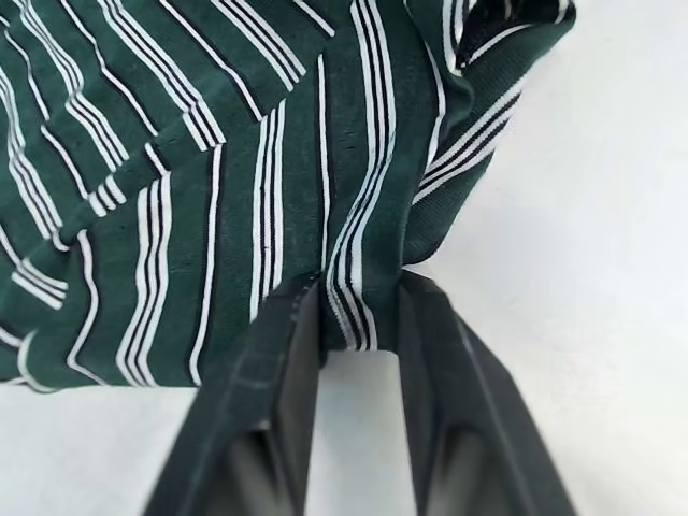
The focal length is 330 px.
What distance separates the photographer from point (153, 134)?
138 millimetres

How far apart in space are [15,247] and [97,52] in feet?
0.34

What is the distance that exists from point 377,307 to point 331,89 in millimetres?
79

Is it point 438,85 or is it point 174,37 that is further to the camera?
point 174,37

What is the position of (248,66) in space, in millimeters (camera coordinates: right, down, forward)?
(-38, -84, 131)

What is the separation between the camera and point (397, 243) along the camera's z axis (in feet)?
0.29

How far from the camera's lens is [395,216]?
0.09 m

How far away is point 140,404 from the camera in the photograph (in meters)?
0.11

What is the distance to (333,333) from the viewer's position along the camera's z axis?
0.09 metres

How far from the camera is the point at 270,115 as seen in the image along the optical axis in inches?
4.85

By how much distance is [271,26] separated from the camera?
0.431 feet

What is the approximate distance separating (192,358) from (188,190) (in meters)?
0.06

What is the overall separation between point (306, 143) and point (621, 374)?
11.5 cm

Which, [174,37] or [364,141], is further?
[174,37]

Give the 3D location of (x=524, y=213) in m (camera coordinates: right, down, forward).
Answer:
(0.053, -0.018, 0.096)

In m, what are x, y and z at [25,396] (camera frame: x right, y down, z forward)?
(-0.125, 0.047, 0.125)

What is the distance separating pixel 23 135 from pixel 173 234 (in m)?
0.13

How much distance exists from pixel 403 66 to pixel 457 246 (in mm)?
60

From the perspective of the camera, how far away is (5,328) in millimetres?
129

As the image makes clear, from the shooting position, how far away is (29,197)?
0.15m
